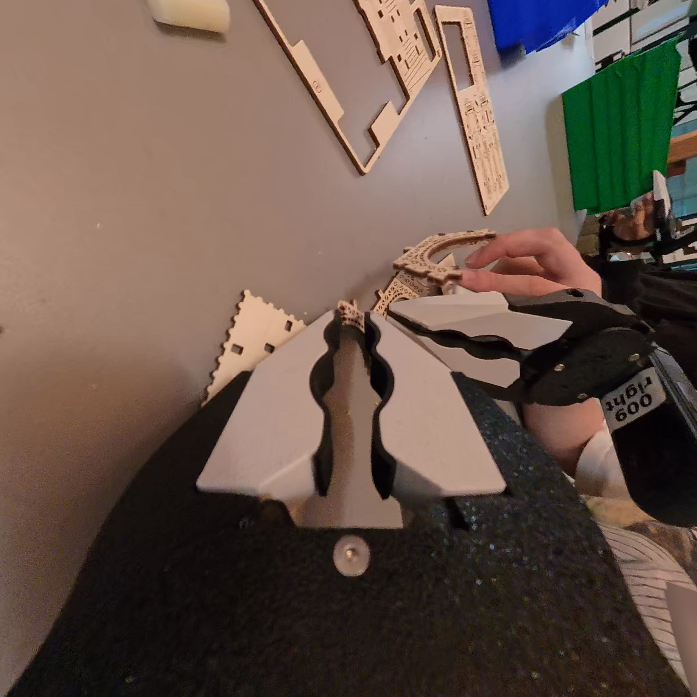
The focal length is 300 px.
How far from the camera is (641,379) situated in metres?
0.18

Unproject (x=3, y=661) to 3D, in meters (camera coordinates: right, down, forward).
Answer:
(-0.083, 0.075, 0.075)

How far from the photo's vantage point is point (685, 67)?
12.305 ft

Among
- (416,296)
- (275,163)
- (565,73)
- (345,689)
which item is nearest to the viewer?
(345,689)

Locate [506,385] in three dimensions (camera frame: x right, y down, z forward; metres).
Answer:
(0.110, 0.026, 0.209)

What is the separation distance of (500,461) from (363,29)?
0.775 feet

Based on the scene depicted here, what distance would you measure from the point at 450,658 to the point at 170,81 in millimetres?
162

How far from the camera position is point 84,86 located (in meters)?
0.09

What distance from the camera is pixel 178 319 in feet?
0.34

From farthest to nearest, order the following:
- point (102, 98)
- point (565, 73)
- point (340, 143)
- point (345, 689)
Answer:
point (565, 73) → point (340, 143) → point (102, 98) → point (345, 689)

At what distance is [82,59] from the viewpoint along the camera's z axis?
8.8 centimetres

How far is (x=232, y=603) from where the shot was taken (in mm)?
45

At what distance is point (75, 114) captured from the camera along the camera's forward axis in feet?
0.28

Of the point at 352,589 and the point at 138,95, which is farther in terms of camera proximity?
the point at 138,95

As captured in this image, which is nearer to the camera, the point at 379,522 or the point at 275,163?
the point at 275,163

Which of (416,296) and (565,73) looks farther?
(565,73)

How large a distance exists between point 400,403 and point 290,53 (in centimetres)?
16.0

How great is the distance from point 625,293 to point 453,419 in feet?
4.21

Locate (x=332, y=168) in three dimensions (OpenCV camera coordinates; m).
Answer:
(-0.008, -0.092, 0.156)

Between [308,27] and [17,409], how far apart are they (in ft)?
0.63

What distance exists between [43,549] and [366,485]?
128 millimetres

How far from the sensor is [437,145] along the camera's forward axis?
0.24 metres

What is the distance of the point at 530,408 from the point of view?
0.36 metres
